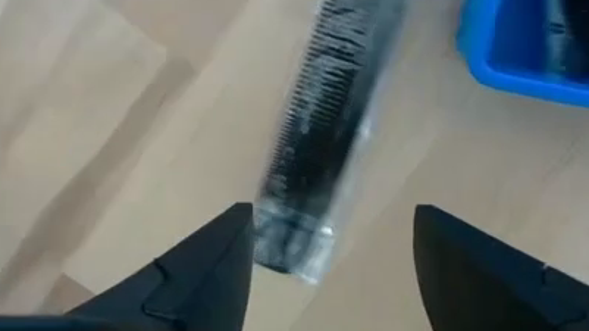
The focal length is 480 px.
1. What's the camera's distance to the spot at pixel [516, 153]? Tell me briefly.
The camera sees the spot at pixel [516, 153] at a depth of 7.7 inches.
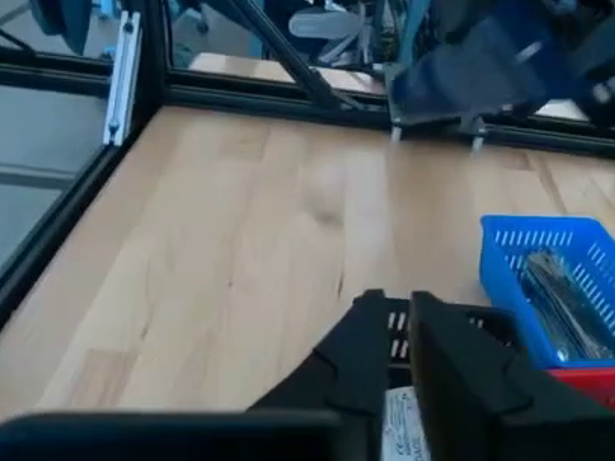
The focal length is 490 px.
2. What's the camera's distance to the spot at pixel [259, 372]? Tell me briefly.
The camera sees the spot at pixel [259, 372] at a depth of 13.3 inches.
